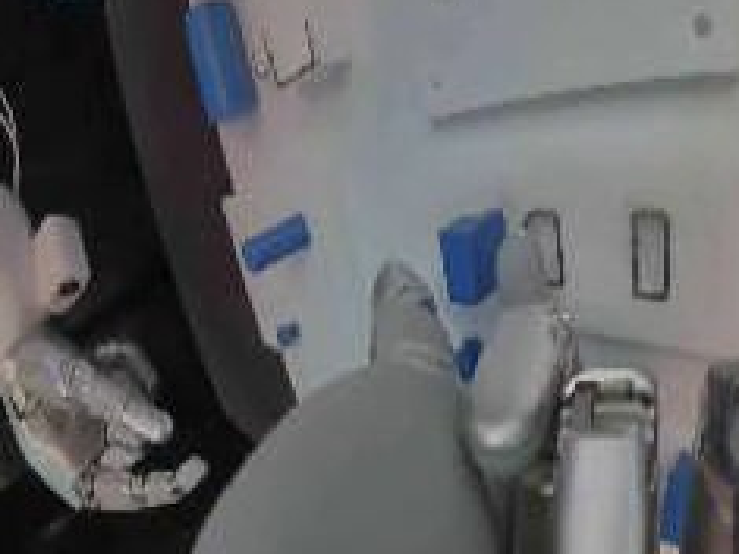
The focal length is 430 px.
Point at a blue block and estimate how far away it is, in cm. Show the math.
Position in the image: (215, 42)
Edge pixels: (206, 5), (234, 118)
Apparent size = sqrt((234 - 206)^2 + (118 - 5)^2) = 116 px
Real size ≈ 5.8 cm
Distance = focal length * real size / apparent size = 430 * 5.8 / 116 = 21.5 cm
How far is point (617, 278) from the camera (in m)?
0.13
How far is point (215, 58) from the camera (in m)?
0.21
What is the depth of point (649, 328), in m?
0.13
